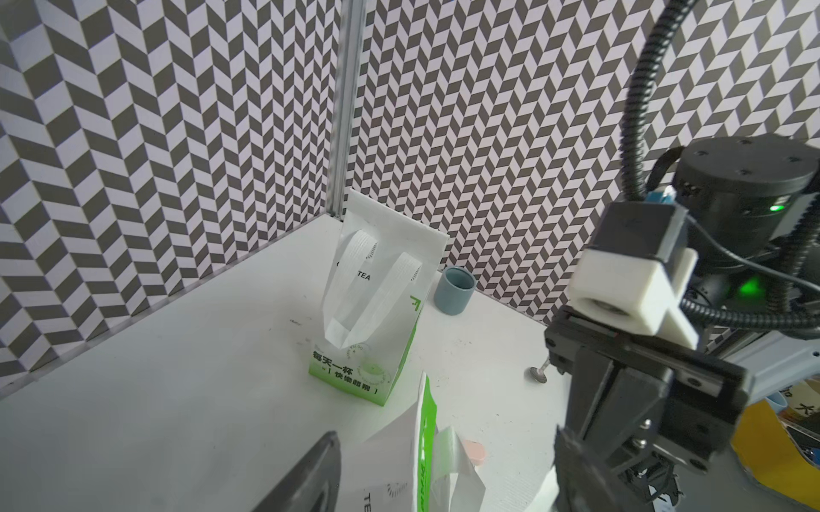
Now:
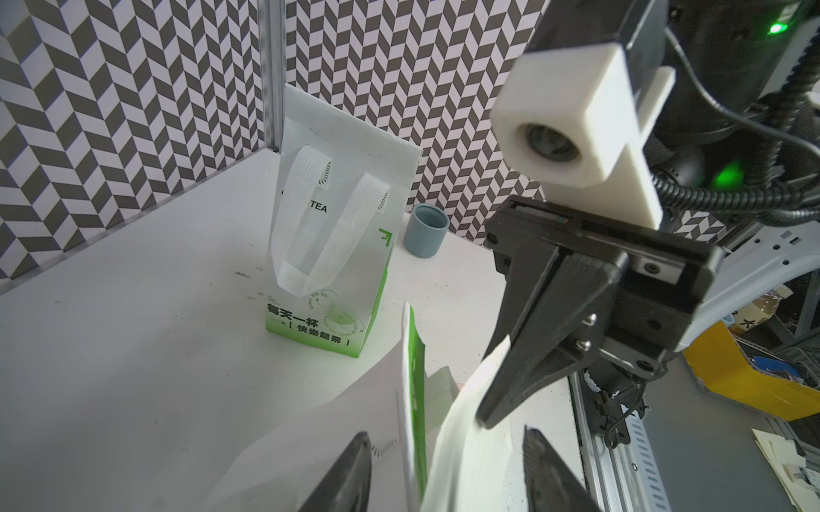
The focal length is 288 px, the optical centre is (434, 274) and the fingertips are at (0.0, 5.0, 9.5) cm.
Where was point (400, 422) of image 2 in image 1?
[410, 469]
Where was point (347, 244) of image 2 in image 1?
[383, 307]
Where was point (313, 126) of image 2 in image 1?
[366, 217]
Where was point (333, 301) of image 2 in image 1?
[367, 354]
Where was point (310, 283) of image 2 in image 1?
[350, 338]
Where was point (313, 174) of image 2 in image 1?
[362, 251]
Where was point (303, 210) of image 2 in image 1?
[351, 278]
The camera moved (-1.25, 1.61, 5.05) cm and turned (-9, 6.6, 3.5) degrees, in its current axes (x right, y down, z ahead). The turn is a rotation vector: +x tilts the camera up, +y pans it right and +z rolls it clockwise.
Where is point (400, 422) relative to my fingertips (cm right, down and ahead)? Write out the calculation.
Same point in image 1: (410, 469)
Lens distortion: small, but non-square pixels can throw off triangulation
Estimated depth: about 11.6 cm
Right of the camera: about -1.4 cm
Down from the camera: about 5.6 cm
From the fingertips = (right, down, depth) - fingertips = (-1.4, 5.6, 11.6) - (0.0, 5.0, 9.5) = (-1.4, 0.6, 2.1) cm
Would the fingertips close on that exact spot? no
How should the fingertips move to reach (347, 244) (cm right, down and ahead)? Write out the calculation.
Same point in image 1: (383, 307)
Lens distortion: small, but non-square pixels can throw off triangulation
Estimated depth: about 27.7 cm
Right of the camera: about -8.5 cm
Down from the camera: about -2.7 cm
From the fingertips = (right, down, depth) - fingertips = (-8.5, -2.7, 27.7) - (0.0, 5.0, 9.5) = (-8.5, -7.7, 18.2) cm
Would the fingertips close on that exact spot? no
